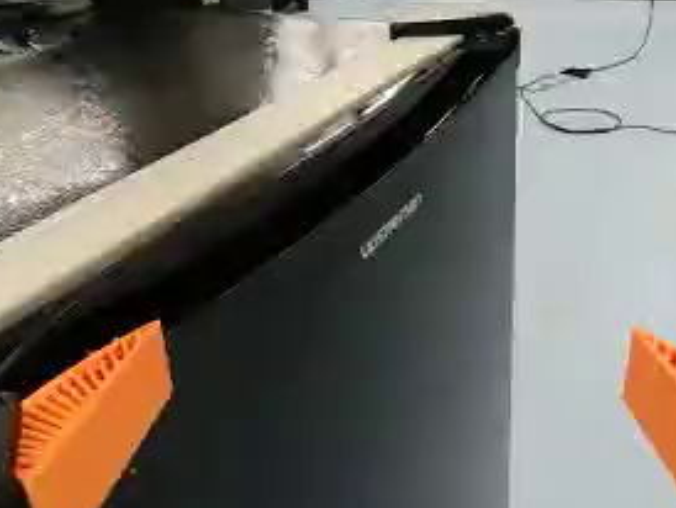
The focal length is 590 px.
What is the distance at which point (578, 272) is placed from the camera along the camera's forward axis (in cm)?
142.7

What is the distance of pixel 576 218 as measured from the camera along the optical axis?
1648 mm

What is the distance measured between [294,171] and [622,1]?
436.5cm

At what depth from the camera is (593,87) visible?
8.209 feet

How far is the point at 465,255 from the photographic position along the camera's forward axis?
47.1cm

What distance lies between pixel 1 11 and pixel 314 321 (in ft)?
15.623

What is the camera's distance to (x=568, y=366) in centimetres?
116.5

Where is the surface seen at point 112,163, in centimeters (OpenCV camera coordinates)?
(-11.7, -4.8, 32.0)

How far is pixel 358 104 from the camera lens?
36.3 cm

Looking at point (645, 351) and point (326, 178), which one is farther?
point (326, 178)

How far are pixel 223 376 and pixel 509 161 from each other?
35.9cm

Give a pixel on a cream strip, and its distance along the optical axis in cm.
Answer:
(82, 240), 25.6 cm

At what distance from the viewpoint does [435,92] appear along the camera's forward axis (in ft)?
1.334

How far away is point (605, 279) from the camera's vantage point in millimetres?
1394

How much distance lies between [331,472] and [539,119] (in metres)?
2.177

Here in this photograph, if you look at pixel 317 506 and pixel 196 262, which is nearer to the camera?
pixel 196 262

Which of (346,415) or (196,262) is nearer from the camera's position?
(196,262)

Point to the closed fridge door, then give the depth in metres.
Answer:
[341,457], 0.372 metres

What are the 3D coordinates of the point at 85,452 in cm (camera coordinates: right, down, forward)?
(-5.7, 4.5, 14.6)
